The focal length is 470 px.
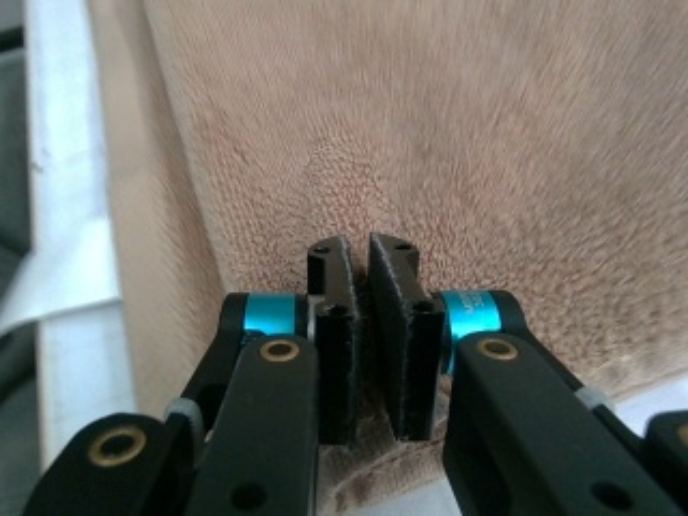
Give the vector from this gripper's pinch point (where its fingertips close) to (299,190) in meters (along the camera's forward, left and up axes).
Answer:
(0.032, 0.014, 0.027)

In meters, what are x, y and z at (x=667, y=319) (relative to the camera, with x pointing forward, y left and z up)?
(0.109, -0.071, -0.014)

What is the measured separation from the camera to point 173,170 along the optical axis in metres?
0.153

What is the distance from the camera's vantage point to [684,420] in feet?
0.197

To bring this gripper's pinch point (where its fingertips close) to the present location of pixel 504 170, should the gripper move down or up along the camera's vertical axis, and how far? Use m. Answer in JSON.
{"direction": "up", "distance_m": 0.034}

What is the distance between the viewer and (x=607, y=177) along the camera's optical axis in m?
0.145

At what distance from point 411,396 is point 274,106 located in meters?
0.121

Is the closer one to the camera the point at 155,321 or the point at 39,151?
the point at 155,321

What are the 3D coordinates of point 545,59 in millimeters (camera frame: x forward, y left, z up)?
(172, -72, 71)

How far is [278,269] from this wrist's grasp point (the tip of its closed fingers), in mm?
23

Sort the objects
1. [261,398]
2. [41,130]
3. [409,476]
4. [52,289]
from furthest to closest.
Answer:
[41,130] → [52,289] → [409,476] → [261,398]

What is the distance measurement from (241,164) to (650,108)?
5.25 inches

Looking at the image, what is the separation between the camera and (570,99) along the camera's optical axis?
16.6 cm

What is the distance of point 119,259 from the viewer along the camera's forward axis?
0.137 metres

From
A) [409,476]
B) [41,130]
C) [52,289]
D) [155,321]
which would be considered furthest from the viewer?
[41,130]

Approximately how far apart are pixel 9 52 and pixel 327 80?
1.358 metres

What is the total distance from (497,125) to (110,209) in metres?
0.132

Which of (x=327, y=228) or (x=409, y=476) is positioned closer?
(x=409, y=476)

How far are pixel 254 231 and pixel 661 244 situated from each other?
0.350ft

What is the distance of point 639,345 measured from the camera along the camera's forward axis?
0.349 ft

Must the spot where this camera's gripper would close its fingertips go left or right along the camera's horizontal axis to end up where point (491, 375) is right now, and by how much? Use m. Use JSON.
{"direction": "right", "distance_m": 0.020}

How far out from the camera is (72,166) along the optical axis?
0.172 metres

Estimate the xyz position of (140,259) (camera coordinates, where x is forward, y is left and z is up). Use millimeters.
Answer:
(130, 59, 0)

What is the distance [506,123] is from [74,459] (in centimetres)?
15.7

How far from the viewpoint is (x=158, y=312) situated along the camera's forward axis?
0.393ft

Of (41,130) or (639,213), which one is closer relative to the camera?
(639,213)

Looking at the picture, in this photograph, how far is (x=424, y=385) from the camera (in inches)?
3.24
